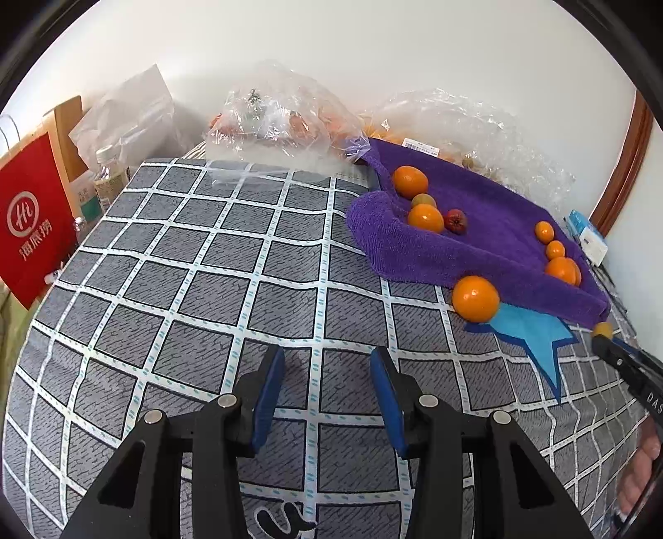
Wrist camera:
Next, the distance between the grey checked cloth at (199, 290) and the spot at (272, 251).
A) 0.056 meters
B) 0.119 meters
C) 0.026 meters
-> A
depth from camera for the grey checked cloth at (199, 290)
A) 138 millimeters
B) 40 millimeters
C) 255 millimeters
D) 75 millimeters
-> A
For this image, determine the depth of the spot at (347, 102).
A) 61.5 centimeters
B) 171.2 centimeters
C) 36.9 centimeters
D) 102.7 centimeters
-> C
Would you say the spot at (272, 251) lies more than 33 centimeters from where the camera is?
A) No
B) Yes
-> A
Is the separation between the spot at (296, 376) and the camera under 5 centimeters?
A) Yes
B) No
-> B
